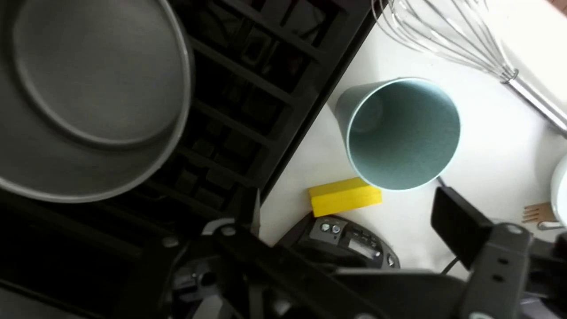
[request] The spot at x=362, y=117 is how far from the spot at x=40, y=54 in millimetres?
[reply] 320 mm
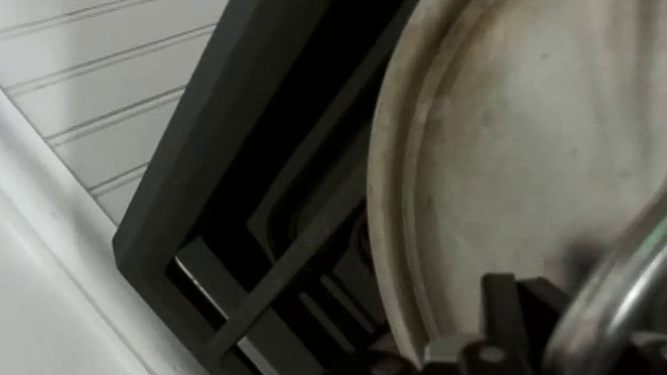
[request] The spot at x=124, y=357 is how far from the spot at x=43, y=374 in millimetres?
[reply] 45 mm
